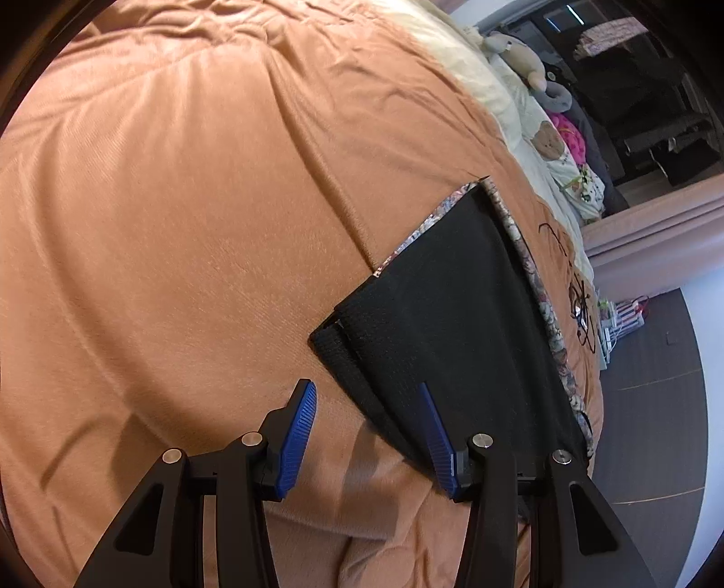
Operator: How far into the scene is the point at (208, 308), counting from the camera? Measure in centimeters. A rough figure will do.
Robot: 12 cm.
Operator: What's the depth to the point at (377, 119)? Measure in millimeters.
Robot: 232 mm.
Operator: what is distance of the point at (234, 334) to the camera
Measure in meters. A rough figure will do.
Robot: 0.12 m.
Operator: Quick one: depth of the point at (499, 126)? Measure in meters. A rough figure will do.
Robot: 0.50 m.
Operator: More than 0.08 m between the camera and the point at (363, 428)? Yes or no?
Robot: Yes.
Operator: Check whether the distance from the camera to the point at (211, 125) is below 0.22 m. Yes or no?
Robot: Yes.
